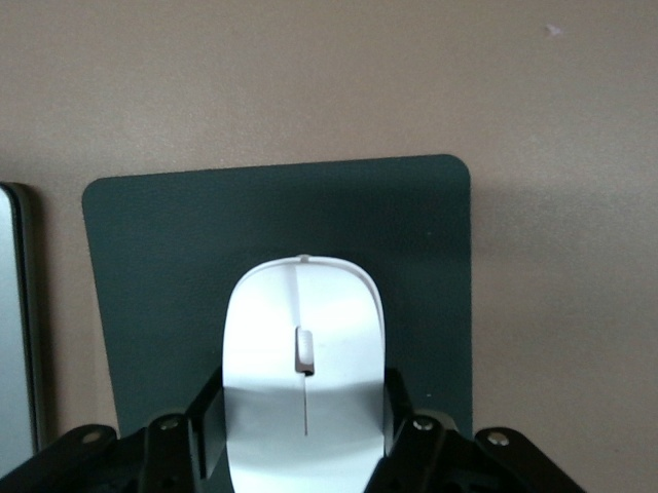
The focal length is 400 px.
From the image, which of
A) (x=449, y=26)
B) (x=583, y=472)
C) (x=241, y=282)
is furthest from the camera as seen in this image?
(x=583, y=472)

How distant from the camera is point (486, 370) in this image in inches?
7.14

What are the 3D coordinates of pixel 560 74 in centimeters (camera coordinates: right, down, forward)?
(9.4, -7.3, 16.3)

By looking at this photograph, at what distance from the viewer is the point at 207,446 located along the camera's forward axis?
12.3 centimetres

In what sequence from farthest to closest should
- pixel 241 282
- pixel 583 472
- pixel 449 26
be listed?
1. pixel 583 472
2. pixel 449 26
3. pixel 241 282

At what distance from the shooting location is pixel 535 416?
18.5cm

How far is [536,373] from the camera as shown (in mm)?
182

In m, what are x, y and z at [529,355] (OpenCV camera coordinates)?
(0.090, 0.048, 0.181)

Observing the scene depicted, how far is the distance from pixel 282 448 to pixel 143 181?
12.0 centimetres

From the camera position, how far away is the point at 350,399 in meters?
0.140

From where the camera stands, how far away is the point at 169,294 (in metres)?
0.173

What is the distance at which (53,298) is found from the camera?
0.173 metres

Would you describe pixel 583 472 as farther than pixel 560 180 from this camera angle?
Yes

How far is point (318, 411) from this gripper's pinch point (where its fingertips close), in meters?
0.026

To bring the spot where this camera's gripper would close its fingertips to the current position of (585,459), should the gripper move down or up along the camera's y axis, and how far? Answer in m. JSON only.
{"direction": "down", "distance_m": 0.038}

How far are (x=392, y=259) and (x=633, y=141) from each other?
4.47 inches

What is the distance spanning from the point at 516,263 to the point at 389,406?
0.285 ft

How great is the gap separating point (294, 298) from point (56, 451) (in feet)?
0.248

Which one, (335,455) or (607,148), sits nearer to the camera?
(335,455)

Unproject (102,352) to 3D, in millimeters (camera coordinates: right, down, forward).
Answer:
(-103, 46, 177)

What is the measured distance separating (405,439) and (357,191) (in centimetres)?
9.7

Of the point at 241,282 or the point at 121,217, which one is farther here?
the point at 121,217

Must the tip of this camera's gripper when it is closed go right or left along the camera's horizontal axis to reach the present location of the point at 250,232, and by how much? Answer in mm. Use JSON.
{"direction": "left", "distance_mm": 25}

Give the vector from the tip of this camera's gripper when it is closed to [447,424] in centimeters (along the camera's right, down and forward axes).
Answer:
(5.9, 1.1, 0.2)

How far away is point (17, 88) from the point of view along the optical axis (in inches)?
6.31

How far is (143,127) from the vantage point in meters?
0.163

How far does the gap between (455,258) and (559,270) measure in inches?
1.86
